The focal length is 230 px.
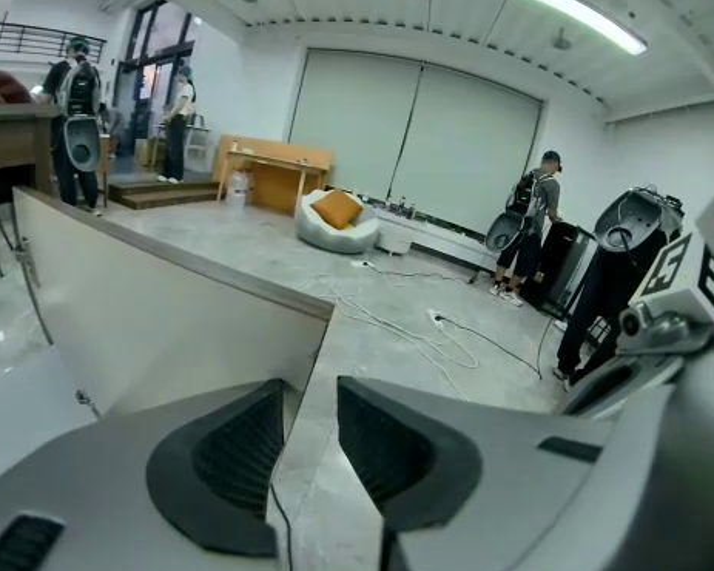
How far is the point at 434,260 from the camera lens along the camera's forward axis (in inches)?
115.23

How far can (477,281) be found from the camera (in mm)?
2676

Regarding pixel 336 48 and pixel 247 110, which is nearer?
pixel 336 48

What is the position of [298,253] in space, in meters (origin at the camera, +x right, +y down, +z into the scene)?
(-0.486, -0.264, 1.888)

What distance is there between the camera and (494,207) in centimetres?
291.3

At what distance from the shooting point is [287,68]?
7.959 ft

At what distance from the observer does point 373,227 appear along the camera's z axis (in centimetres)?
233.2

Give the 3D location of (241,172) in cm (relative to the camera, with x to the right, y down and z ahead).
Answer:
(-150.6, -151.7, 261.7)

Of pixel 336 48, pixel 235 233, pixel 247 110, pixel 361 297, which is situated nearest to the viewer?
pixel 361 297

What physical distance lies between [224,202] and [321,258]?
182.1cm

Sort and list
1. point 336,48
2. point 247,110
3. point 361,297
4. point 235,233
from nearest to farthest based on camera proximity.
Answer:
point 361,297 < point 235,233 < point 336,48 < point 247,110

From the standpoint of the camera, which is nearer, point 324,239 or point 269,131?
point 324,239

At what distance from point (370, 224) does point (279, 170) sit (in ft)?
4.909

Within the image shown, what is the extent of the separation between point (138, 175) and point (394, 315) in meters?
3.581

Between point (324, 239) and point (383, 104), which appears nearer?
point (324, 239)

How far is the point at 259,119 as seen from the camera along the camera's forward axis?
275.0 cm

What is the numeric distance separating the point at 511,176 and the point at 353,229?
2.341 metres

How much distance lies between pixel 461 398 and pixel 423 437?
115.1 centimetres

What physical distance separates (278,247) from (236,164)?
1860 mm

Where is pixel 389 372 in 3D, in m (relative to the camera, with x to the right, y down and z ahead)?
(0.150, 0.388, 1.032)

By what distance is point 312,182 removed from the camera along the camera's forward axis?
2798 millimetres

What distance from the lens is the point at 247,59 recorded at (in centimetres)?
234.4

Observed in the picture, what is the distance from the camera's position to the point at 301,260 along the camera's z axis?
5.912ft
